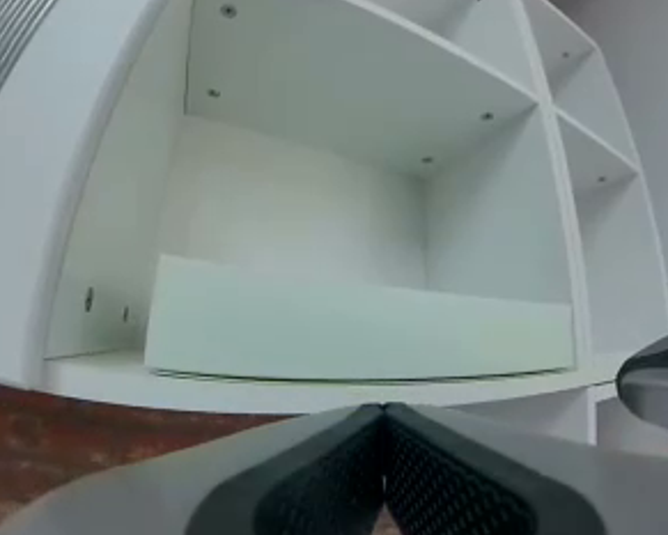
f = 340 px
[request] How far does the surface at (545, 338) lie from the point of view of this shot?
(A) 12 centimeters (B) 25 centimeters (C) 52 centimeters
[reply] B
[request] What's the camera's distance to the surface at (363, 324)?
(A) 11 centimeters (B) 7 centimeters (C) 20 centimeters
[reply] C
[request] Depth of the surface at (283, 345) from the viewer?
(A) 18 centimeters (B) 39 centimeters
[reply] A
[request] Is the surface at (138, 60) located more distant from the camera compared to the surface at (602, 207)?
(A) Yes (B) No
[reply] B
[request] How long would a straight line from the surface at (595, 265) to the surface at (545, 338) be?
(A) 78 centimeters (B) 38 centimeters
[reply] B
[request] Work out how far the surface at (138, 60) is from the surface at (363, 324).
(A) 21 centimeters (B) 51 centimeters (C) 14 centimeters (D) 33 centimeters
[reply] A
